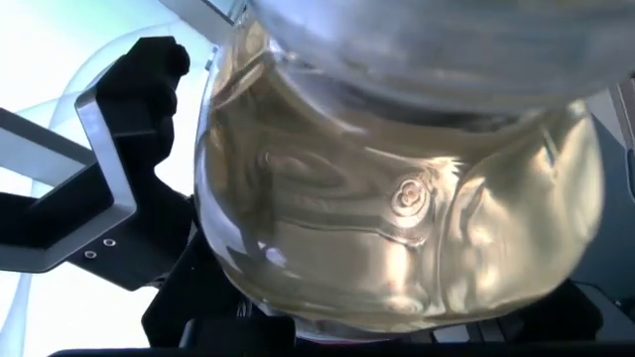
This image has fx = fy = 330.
Checking: how far is the spot at 36,238 from my camera right now?
Answer:
227 millimeters
Work out how far the spot at 120,132 is from the camera's viewpoint.
Answer:
177 millimeters
Find the difference in distance from the camera, the spot at 41,238 versus the spot at 147,100.
Answer:
49 millimeters
From the camera's point of view, which is nearer: the spot at 97,124 or the spot at 129,208?
Answer:
the spot at 97,124
